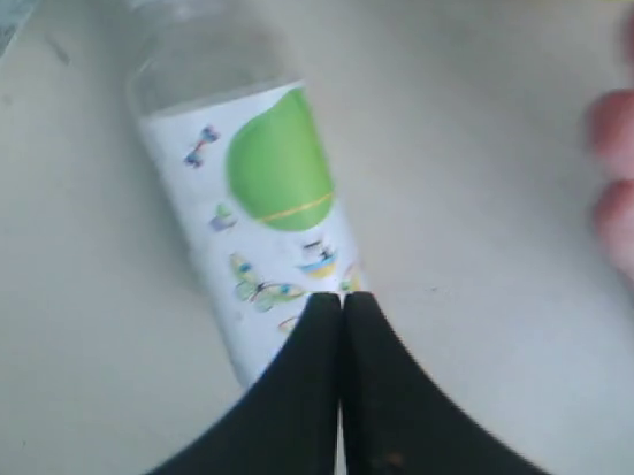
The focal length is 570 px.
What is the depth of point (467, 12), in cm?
24.4
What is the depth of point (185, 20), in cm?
21.6
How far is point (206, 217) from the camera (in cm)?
19.5
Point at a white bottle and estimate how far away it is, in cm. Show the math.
Location: (216, 94)
Opposite edges: (162, 178), (311, 119)
Span in the image = sqrt((311 - 162)^2 + (178 - 119)^2) = 160 px
True span: about 5.5 cm
Depth = focal length * true span / span in the image = 570 * 5.5 / 160 = 19.6 cm
